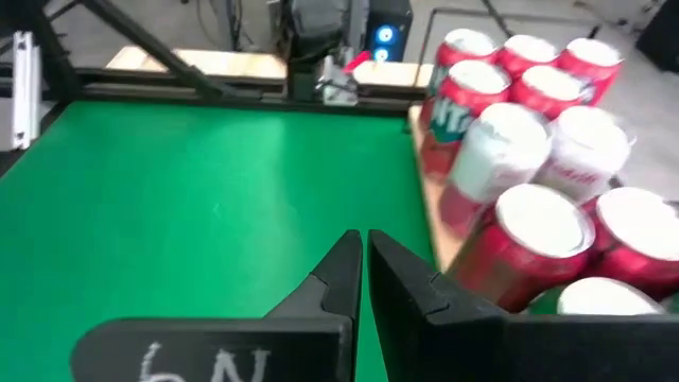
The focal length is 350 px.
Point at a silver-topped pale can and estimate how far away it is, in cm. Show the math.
Pixel: (592, 143)
Endpoints: (554, 139), (619, 170)
Span in pixels = sqrt((619 - 554)^2 + (170 - 139)^2) = 72 px
True span ≈ 5.4 cm
Depth = focal length * true span / span in pixels = 350 * 5.4 / 72 = 26.3 cm
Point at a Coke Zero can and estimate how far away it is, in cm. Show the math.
Pixel: (590, 59)
Endpoints: (563, 52), (610, 83)
Span in pixels = sqrt((610 - 563)^2 + (83 - 52)^2) = 56 px
True span ≈ 6.1 cm
Depth = focal length * true span / span in pixels = 350 * 6.1 / 56 = 38.1 cm
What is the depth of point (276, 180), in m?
0.44
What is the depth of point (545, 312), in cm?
17.8
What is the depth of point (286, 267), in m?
0.36
